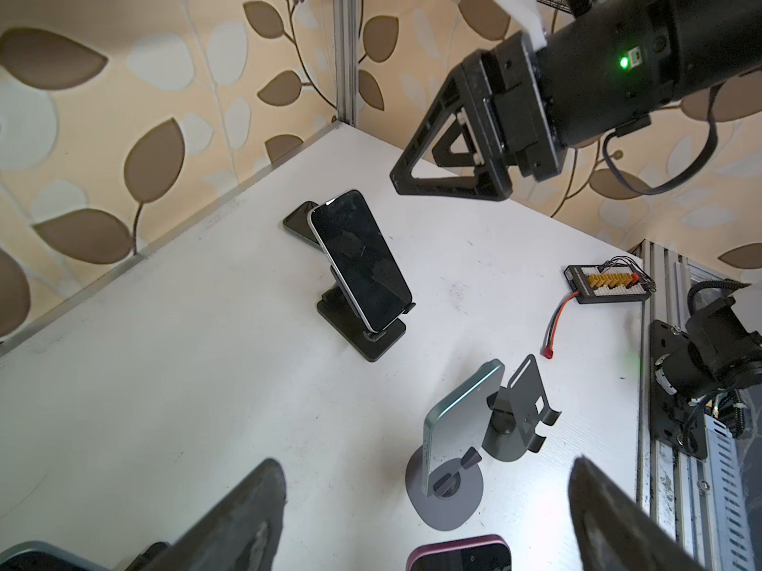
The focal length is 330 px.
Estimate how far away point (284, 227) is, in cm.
52.6
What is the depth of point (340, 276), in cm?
35.1
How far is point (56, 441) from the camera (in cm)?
31.7
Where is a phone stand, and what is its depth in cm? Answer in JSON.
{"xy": [515, 396], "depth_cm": 33.0}
